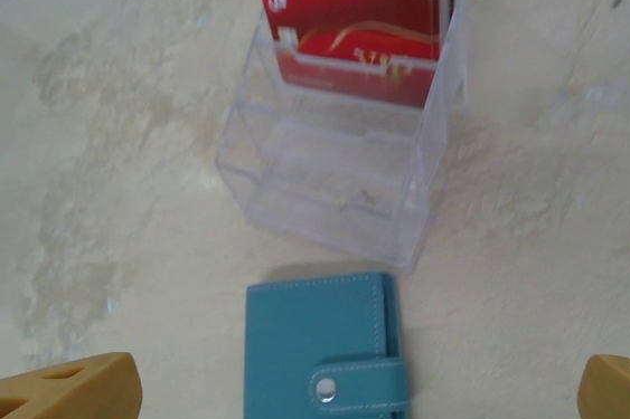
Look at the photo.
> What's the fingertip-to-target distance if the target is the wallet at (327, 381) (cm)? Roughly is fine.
11 cm.
